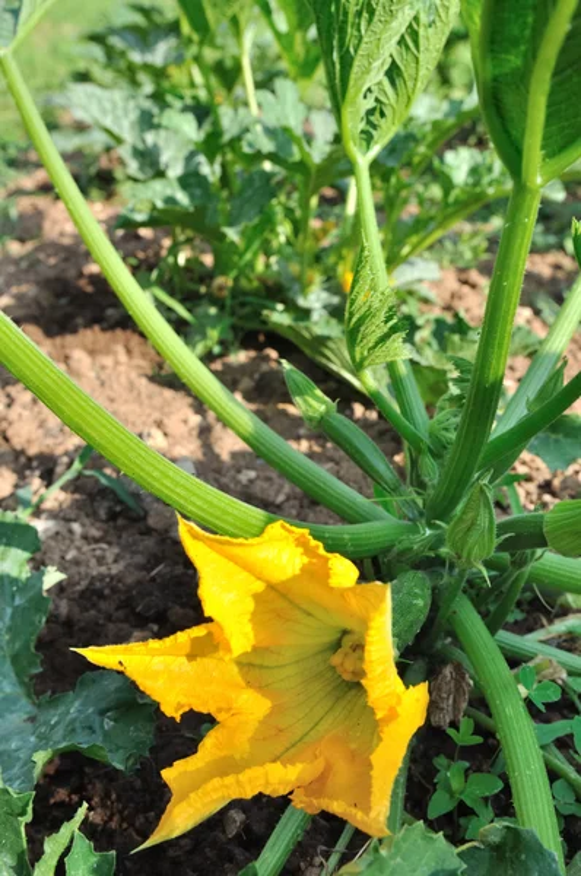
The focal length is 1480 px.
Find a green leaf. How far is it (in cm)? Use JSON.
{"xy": [371, 319], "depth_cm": 69.7}
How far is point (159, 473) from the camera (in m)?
0.667
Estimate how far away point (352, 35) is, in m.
0.750
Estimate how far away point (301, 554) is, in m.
0.607
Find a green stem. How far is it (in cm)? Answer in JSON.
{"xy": [488, 354], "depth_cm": 64.0}
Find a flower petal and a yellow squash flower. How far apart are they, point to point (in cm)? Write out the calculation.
Flower petal: at (273, 587), depth: about 62.7 cm
Yellow squash flower: at (281, 681), depth: about 66.9 cm
Offset across the image: about 4.7 cm
Depth offset = 66.9 - 62.7 = 4.2 cm
Distance = sqrt(offset across the image^2 + depth offset^2) = sqrt(4.7^2 + 4.2^2) = 6.3 cm
